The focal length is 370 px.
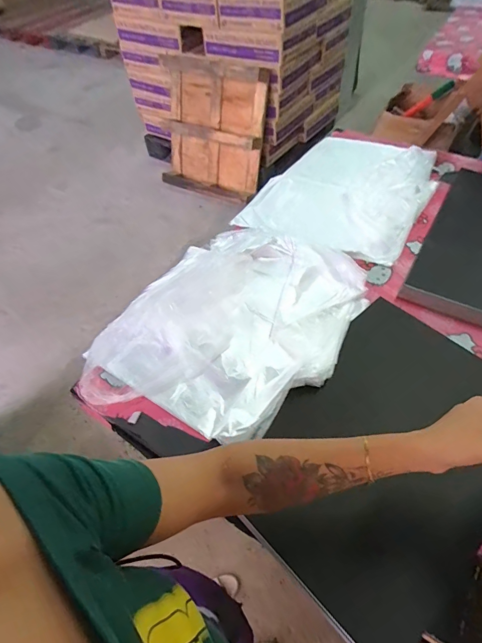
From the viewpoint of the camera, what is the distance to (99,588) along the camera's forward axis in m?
0.210

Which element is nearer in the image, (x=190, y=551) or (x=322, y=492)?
(x=322, y=492)

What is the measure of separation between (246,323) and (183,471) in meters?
0.456

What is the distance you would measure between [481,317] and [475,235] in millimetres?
655

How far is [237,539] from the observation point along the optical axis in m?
1.309

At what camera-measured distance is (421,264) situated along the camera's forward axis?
141.6 centimetres

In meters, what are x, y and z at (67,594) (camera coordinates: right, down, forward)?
(-0.099, 0.155, 0.195)

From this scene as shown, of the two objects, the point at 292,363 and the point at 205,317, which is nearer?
the point at 292,363

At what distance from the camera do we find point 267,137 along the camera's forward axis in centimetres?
268.8

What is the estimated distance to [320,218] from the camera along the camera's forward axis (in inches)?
42.79

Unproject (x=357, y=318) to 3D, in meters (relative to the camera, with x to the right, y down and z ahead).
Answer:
(0.252, -0.003, 0.794)

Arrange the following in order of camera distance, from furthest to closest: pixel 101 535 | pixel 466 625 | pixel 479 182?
pixel 479 182, pixel 466 625, pixel 101 535

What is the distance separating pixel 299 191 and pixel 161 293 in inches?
22.92

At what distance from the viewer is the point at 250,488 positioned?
0.377 metres

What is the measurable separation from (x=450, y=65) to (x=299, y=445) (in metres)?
2.291

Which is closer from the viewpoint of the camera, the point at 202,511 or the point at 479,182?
the point at 202,511

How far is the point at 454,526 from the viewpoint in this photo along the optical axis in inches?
19.73

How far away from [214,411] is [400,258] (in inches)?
23.95

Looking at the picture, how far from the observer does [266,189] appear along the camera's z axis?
3.930ft

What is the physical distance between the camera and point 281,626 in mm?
1202

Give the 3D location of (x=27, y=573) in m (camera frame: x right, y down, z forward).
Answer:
(-0.116, 0.136, 0.187)

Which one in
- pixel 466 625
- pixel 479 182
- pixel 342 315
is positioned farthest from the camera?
pixel 479 182

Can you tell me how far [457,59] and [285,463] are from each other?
7.616 ft
